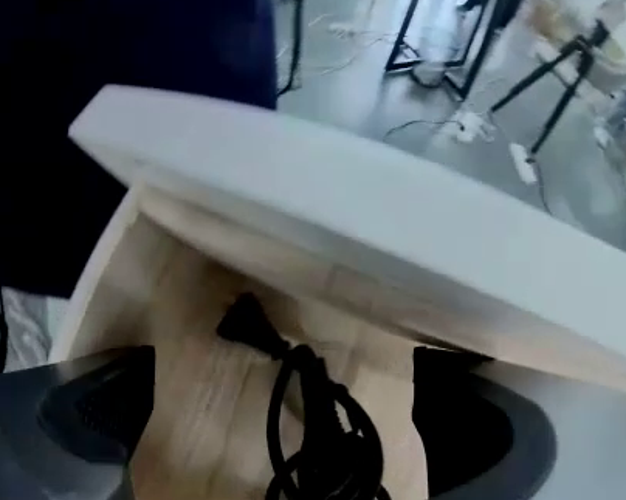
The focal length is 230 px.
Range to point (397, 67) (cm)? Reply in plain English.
Point (397, 67) sits 102.4 cm from the camera.
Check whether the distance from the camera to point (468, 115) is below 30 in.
no
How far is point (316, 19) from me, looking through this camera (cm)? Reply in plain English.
Seen from the camera, point (316, 19) lies at a depth of 111.0 cm.
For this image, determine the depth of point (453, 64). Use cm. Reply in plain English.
In camera coordinates, point (453, 64) has a depth of 101.0 cm.
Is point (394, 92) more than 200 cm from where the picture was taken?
no
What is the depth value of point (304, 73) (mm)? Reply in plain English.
From the viewpoint of this photo, point (304, 73) is 984 mm away.
